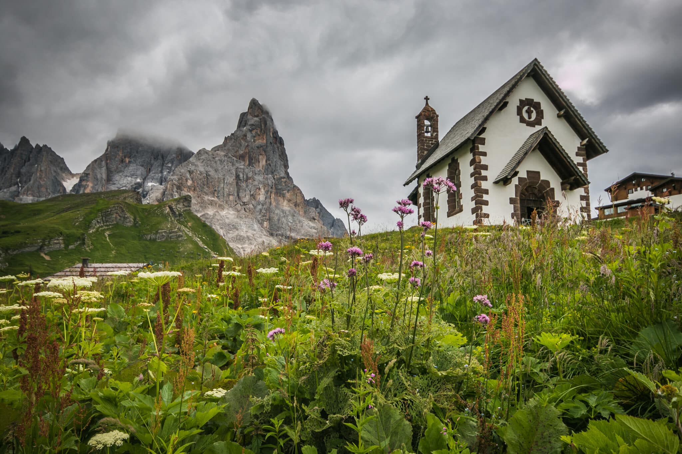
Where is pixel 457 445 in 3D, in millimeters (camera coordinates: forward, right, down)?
(1579, 561, 1050)

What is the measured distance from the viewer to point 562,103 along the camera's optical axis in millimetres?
18188

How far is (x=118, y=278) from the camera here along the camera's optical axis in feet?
27.1

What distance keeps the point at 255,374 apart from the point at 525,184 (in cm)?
1792

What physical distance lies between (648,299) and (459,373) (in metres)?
1.71

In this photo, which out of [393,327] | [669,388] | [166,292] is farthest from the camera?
[166,292]

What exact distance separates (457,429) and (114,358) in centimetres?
258

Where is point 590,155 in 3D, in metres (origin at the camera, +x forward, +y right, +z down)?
(19.12, 14.55, -4.19)

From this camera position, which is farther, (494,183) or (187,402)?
(494,183)

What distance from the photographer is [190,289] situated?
3.05 meters

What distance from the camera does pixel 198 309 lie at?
112 inches

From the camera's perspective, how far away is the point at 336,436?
176 centimetres

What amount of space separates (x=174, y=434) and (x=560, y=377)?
2332 mm

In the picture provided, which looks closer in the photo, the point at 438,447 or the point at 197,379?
the point at 438,447

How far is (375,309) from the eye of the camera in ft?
7.88

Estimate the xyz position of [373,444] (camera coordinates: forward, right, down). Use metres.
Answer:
(1.54, 0.15, 1.02)

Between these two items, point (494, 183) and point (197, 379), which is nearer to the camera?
point (197, 379)

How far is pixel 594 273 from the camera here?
128 inches

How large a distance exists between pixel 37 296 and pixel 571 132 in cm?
2300

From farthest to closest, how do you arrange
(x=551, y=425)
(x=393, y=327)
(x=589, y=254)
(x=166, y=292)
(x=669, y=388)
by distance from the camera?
(x=589, y=254) → (x=166, y=292) → (x=393, y=327) → (x=551, y=425) → (x=669, y=388)

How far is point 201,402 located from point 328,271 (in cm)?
260

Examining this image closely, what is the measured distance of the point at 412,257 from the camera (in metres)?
2.84

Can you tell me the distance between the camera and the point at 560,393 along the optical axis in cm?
204
